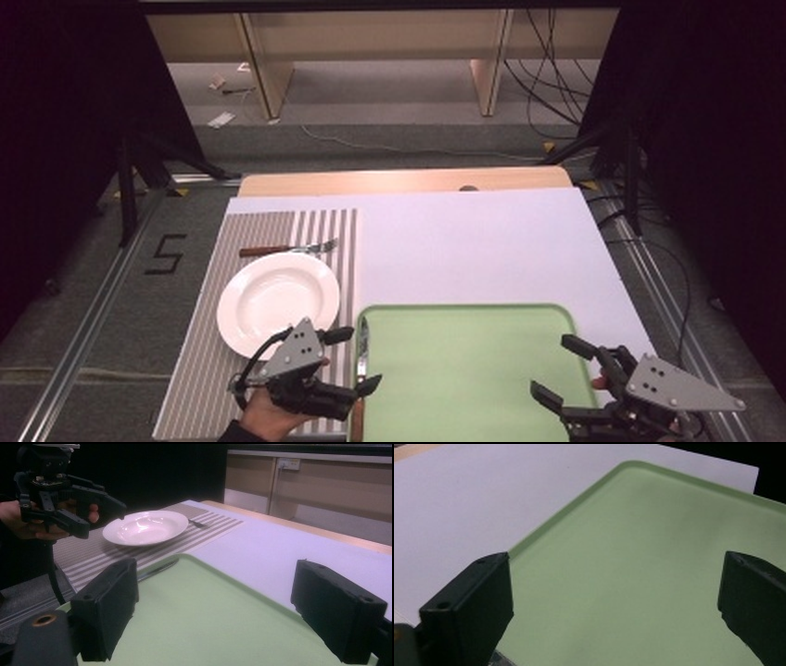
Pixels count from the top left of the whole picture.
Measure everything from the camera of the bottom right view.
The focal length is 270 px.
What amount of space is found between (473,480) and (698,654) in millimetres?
366

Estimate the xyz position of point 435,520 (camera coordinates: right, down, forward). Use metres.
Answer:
(-0.182, -0.041, 0.323)

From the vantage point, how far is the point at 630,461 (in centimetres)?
45.4

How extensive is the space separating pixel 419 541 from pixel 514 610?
0.145 m

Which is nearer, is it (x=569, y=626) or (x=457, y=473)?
(x=569, y=626)

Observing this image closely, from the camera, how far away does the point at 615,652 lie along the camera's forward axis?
0.711 ft

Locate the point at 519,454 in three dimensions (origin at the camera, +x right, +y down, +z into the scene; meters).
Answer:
(-0.123, -0.175, 0.470)

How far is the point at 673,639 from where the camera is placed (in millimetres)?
230

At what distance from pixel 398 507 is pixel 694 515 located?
1.254 feet

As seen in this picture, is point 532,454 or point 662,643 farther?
point 532,454

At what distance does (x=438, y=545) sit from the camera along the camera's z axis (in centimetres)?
29.3

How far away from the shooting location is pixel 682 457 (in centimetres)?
51.6

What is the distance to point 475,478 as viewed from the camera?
0.402 meters

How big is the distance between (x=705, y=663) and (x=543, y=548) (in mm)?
189

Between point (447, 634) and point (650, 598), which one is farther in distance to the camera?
point (650, 598)

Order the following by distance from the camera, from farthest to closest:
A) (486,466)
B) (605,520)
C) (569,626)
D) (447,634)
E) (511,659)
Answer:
(486,466)
(605,520)
(569,626)
(511,659)
(447,634)

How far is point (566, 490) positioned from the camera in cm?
39.5

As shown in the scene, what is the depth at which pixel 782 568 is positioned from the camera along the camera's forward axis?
0.303 metres

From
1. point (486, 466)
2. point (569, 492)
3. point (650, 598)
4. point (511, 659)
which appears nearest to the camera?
point (511, 659)

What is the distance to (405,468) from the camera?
407 millimetres

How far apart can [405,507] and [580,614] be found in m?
0.265

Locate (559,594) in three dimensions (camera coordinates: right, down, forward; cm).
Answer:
(-2.8, 3.6, 25.4)

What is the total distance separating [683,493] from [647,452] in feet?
0.514
